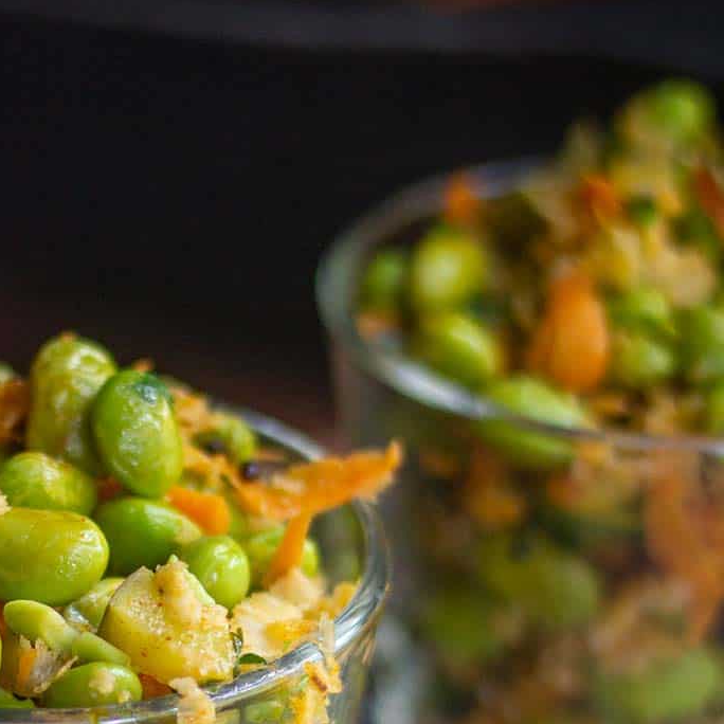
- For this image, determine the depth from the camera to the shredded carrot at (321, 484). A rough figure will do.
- around 33 centimetres
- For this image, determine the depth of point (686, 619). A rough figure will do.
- around 37 centimetres
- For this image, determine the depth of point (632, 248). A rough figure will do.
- around 37 centimetres
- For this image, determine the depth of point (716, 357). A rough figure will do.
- around 36 centimetres
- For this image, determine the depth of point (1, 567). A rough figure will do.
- around 30 centimetres
